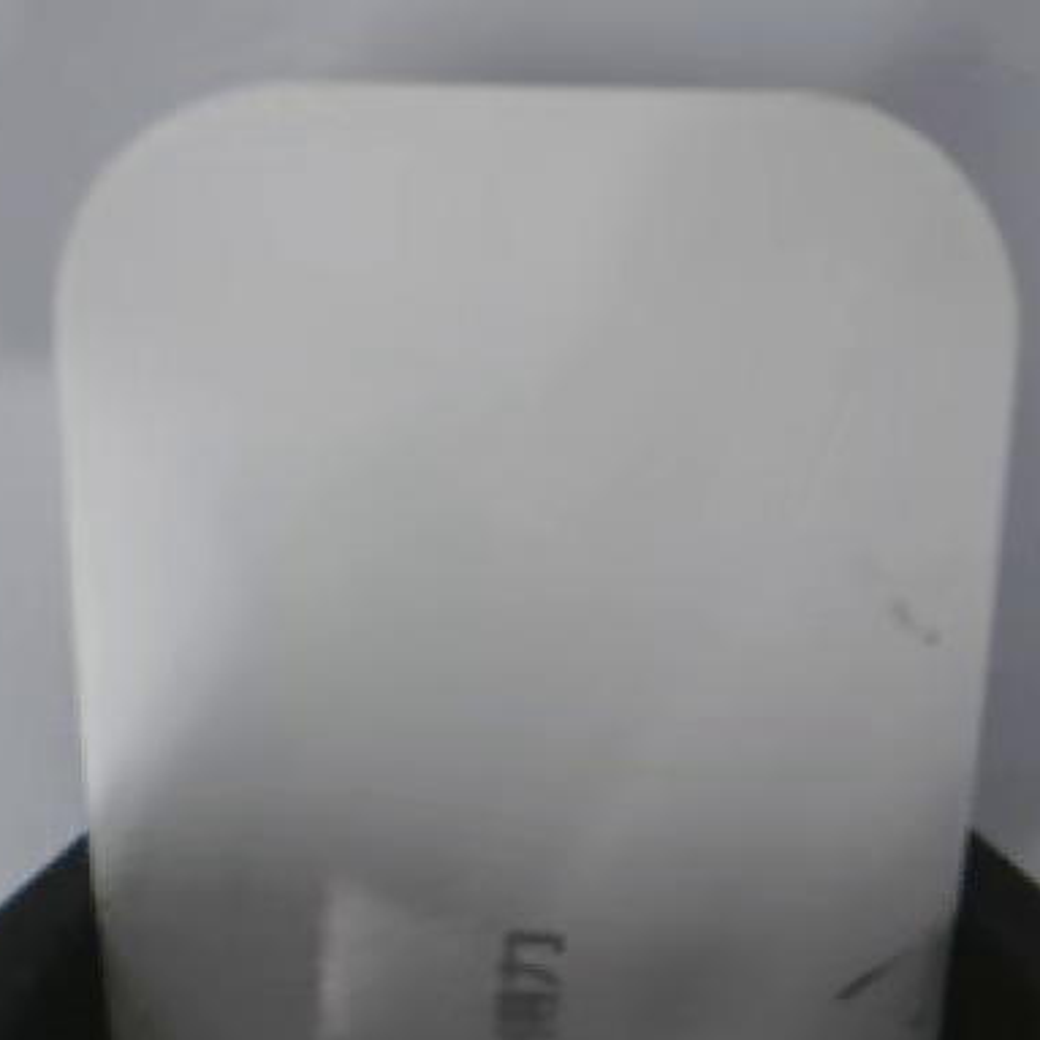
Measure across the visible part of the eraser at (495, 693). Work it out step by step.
Physical size ≈ 6.0 cm
Edges: (80, 693), (984, 693)
Size in pixels = 984 − 80 = 904 px
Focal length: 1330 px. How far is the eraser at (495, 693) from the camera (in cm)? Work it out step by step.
Depth = focal length × physical size / size in pixels = 1330 × 6.0 / 904 = 8.8 cm
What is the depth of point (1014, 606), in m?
0.123
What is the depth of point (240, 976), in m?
0.093
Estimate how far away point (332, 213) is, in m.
0.084
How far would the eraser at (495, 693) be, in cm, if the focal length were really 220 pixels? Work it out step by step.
Depth = focal length × physical size / size in pixels = 220 × 6.0 / 904 = 1.5 cm
